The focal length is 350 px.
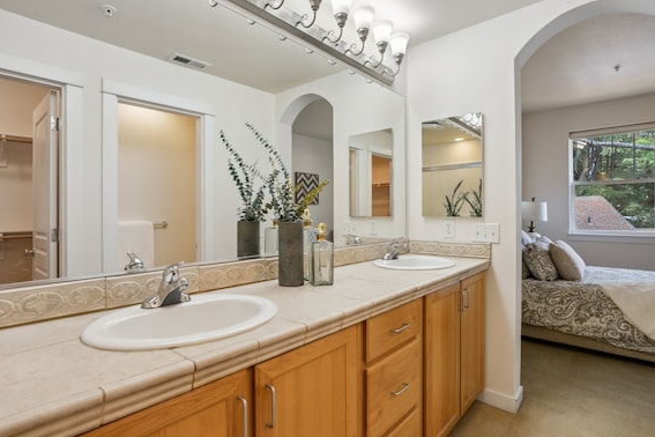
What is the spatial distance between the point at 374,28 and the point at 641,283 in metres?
2.79

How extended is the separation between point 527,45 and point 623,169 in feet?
11.9

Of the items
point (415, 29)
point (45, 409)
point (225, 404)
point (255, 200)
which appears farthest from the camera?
point (415, 29)

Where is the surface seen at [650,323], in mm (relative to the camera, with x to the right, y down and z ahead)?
(2343, 755, 2517)

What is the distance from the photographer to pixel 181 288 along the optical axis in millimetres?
1150

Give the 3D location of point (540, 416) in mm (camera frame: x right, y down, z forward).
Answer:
(1218, 1134, 2002)

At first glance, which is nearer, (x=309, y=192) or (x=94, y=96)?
(x=94, y=96)

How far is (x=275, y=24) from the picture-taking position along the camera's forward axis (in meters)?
1.53

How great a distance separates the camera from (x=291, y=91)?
172 centimetres

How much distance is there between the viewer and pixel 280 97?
5.46 feet

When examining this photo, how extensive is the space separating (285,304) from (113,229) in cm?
61

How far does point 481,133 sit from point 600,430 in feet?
5.78

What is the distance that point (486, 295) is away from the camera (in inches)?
84.5

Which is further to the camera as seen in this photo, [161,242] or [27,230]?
[161,242]

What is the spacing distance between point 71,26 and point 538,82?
4.23m

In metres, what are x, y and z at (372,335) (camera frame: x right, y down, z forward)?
(0.15, 0.40, 1.19)

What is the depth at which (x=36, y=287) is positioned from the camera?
0.97 m

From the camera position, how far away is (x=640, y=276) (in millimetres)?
3072

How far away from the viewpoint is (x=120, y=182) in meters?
1.14

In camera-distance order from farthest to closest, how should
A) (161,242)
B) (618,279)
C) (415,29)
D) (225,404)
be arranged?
(618,279) → (415,29) → (161,242) → (225,404)

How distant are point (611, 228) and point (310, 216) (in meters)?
4.70

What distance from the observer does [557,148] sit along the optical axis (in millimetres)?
4801

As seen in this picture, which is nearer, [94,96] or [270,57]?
[94,96]
